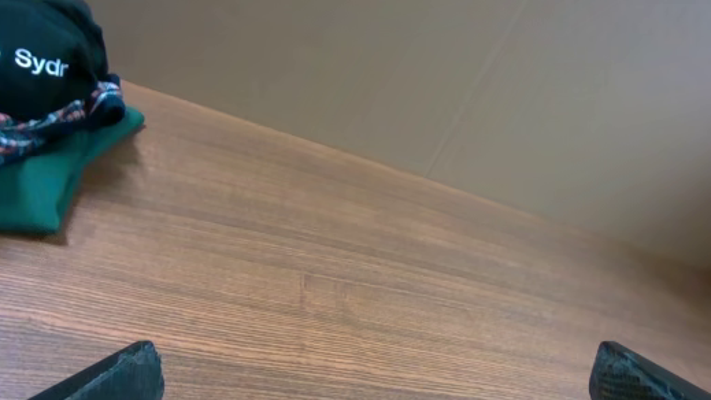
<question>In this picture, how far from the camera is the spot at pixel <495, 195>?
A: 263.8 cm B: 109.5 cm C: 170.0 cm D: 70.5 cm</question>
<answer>D</answer>
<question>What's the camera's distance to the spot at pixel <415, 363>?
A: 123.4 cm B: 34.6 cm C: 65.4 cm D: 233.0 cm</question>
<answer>B</answer>
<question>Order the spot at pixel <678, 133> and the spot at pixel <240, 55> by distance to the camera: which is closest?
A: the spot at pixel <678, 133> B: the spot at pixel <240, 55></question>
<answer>B</answer>
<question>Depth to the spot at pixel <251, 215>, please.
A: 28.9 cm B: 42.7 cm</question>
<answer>B</answer>
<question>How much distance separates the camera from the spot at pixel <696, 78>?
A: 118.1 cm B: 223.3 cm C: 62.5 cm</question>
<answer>C</answer>
